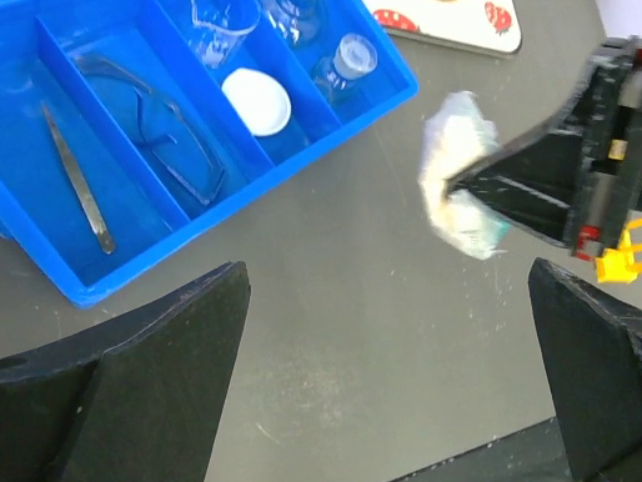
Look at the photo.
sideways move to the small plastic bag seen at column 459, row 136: 4 centimetres right.
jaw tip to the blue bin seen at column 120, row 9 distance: 37 centimetres.
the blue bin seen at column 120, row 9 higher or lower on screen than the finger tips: Higher.
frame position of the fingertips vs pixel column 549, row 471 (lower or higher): Higher.
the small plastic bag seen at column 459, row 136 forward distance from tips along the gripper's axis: 13 centimetres.
